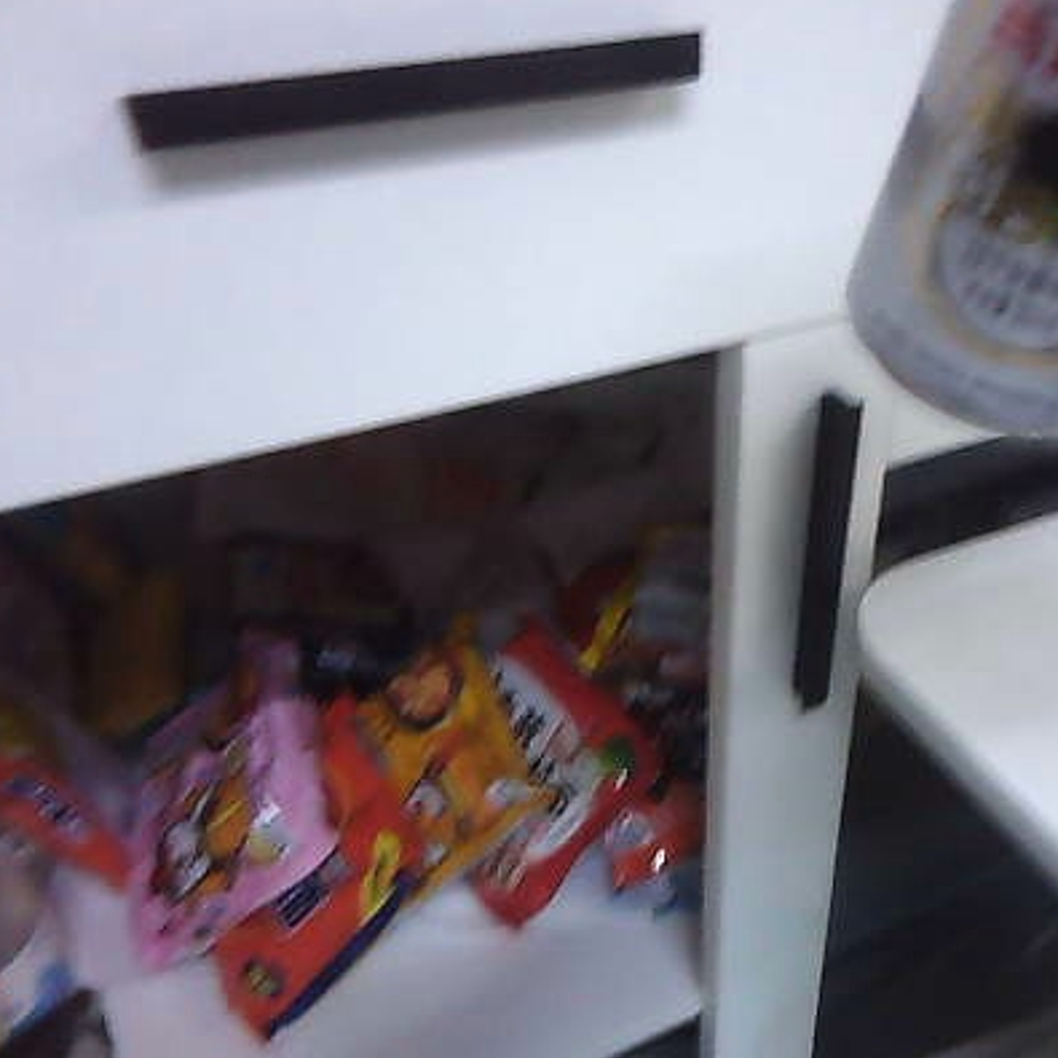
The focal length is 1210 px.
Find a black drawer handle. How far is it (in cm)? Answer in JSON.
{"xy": [261, 108], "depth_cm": 28.8}
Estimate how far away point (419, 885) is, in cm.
66.5
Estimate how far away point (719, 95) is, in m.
0.356
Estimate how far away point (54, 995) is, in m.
0.640
